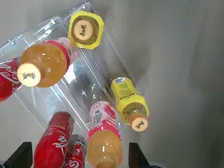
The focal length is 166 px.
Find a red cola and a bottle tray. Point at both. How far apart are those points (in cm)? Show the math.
Red cola: at (54, 142), depth ≈ 26.9 cm
Bottle tray: at (81, 80), depth ≈ 49.9 cm
Difference across the image ≈ 12.0 cm
Depth difference = 49.9 − 26.9 = 23.0 cm
Straight-line distance = √(difference across the image² + depth difference²) = √(12.0² + 23.0²) = 25.9 cm
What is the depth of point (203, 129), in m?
0.54
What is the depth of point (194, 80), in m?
0.49
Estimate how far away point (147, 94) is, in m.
0.51
